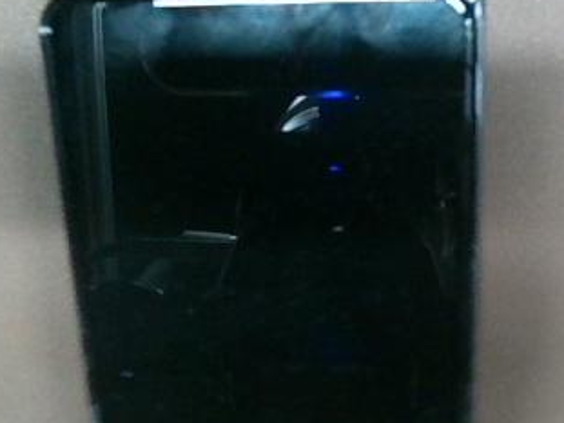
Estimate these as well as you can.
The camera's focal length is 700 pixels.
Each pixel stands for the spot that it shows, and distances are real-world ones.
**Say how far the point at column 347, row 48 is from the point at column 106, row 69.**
My estimate is 0.040 m.

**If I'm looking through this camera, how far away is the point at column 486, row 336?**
About 0.133 m.

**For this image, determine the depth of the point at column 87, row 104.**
It's about 0.121 m away.

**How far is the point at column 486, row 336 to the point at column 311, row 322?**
About 0.036 m.

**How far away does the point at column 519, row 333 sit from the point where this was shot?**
Roughly 0.132 m from the viewpoint.

